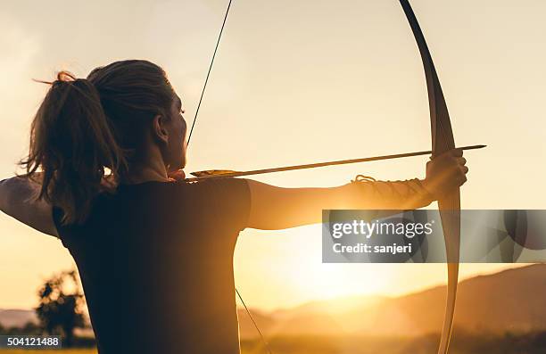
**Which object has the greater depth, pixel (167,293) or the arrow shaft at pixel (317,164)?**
That's the arrow shaft at pixel (317,164).

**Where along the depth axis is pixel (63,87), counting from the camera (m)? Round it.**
That's 2.0 m.

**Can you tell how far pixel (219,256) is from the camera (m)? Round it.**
Depth: 1.9 m.

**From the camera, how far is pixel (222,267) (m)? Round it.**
Its depth is about 1.9 m.

